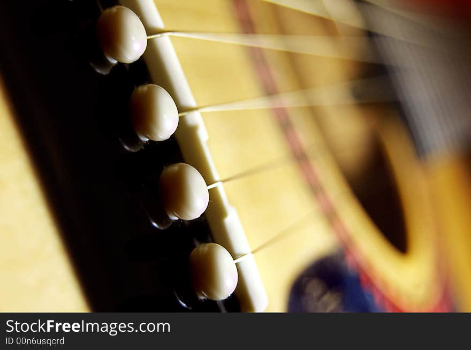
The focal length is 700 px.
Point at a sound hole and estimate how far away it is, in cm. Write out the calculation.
Position in the image: (382, 199)
Opposite edges: (375, 140), (400, 251)
Size in the image = sqrt((400 - 375)^2 + (251 - 140)^2) = 114 px
True size: about 4.0 cm
Depth = focal length * true size / size in the image = 700 * 4.0 / 114 = 24.6 cm
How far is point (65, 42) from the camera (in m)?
0.17
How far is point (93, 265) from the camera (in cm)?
16.8
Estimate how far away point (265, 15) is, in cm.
22.5
